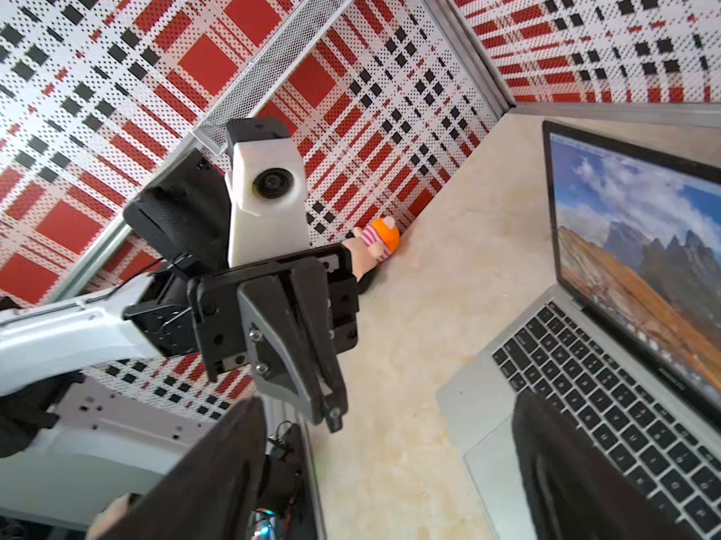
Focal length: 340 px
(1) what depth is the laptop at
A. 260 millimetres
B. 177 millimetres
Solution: A. 260 millimetres
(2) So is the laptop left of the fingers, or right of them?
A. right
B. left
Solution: A. right
